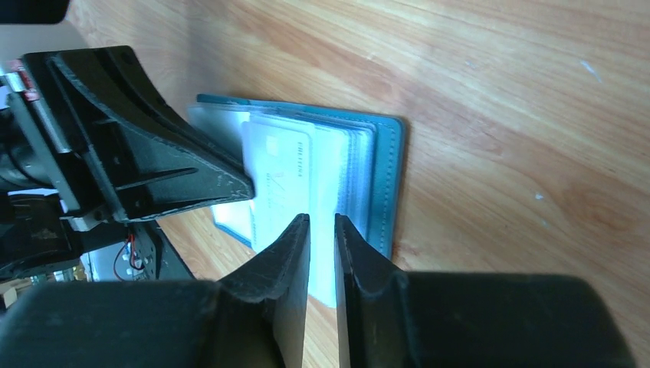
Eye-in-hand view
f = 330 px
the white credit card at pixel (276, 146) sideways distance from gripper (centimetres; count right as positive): -1.8
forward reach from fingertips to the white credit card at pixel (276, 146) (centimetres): 4.4
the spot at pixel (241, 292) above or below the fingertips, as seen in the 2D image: below
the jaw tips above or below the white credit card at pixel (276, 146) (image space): below
